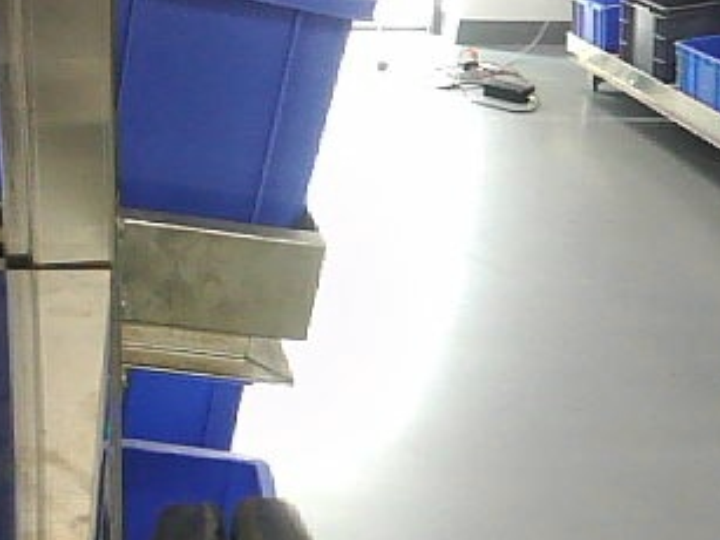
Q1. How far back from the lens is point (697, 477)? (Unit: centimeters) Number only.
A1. 229.2

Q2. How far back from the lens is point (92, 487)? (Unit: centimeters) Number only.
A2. 43.3

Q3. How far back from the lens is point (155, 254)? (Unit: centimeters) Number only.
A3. 71.4

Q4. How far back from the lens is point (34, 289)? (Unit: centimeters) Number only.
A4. 60.7

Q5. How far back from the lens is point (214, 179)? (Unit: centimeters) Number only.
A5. 74.9

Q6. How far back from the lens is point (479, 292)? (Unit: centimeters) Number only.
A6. 302.1

